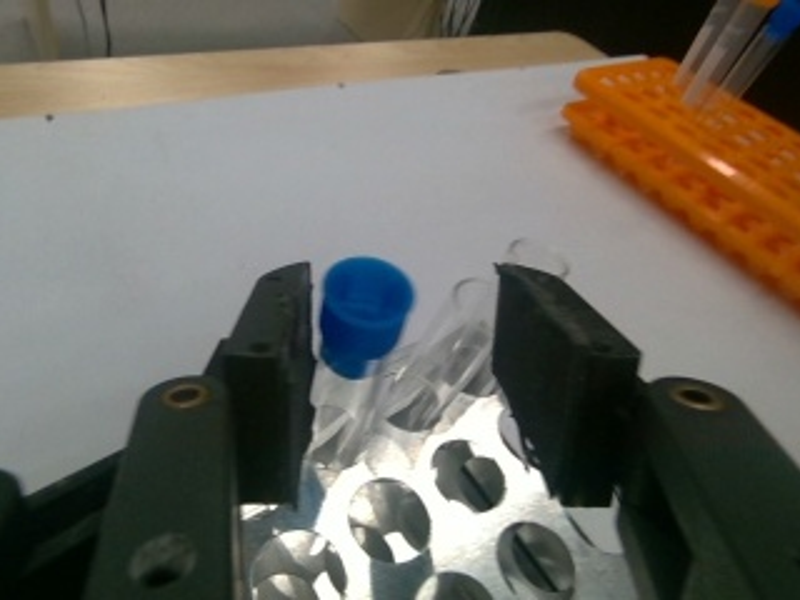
### If each half of the frame held a separate inventory, which half's inventory, left or right, would contain the orange rack near x=768, y=193?
Options: right | left
right

### Placing a thin print of this photo face up on a lightbox and looking down, which side would the orange rack near x=768, y=193 appear on: left or right?
Options: left | right
right

